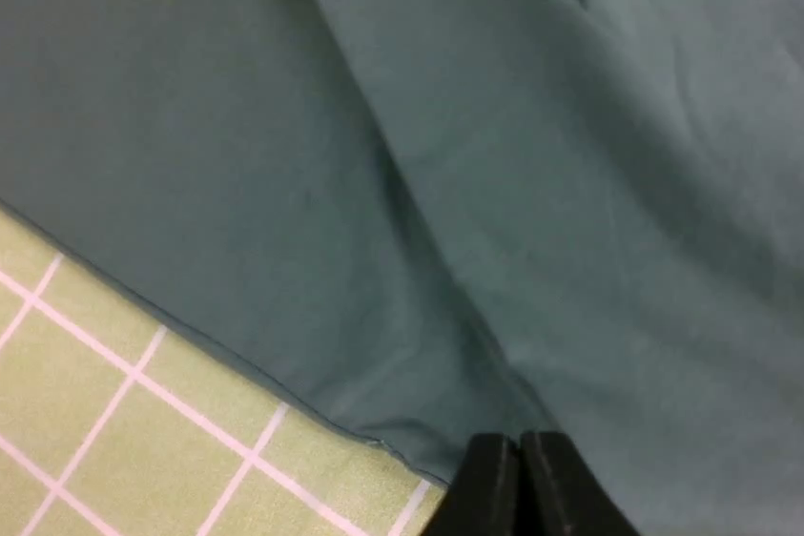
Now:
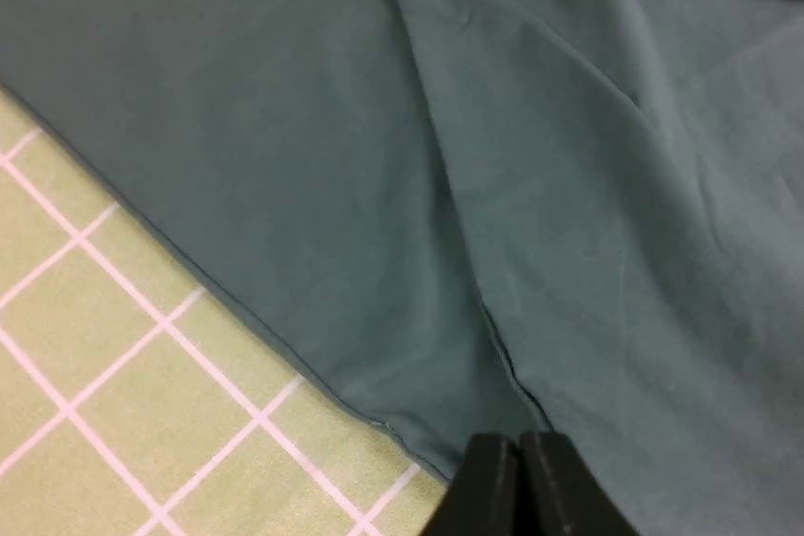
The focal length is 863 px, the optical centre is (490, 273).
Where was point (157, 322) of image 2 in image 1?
[127, 374]
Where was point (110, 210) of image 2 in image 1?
[56, 262]
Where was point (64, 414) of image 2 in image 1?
[54, 493]
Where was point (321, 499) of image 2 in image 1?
[330, 535]
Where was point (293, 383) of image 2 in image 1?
[279, 412]
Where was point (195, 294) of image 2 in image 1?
[159, 334]
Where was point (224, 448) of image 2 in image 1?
[220, 499]
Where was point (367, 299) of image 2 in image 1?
[337, 303]
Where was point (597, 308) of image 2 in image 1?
[593, 257]
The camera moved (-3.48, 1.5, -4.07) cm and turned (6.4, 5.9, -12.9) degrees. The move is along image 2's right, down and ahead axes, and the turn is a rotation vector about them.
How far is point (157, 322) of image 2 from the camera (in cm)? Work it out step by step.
In image 1: (127, 374)
Lens distortion: small
Without the rotation = (127, 374) rotated by (-6.4, -5.9, 12.9) degrees = (-14, 380)
Disparity in x = -14 - 157 = -171 px
Pixels from centre = -14 - 490 = -504 px
Depth = (focal length * move right - pixels from centre * move ahead) / disparity = (863 * (-3.48) - (-504) * (-4.07)) / (-171) = (-3003.24 - 2051.28) / (-171) = -5054.52 / (-171) = 29.6 cm
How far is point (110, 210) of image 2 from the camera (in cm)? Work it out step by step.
In image 1: (56, 262)
Lens distortion: small
Without the rotation = (56, 262) rotated by (-6.4, -5.9, 12.9) degrees = (-57, 247)
Disparity in x = -57 - 110 = -167 px
Pixels from centre = -57 - 490 = -547 px
Depth = (focal length * move right - pixels from centre * move ahead) / disparity = (863 * (-3.48) - (-547) * (-4.07)) / (-167) = (-3003.24 - 2226.29) / (-167) = -5229.53 / (-167) = 31.3 cm
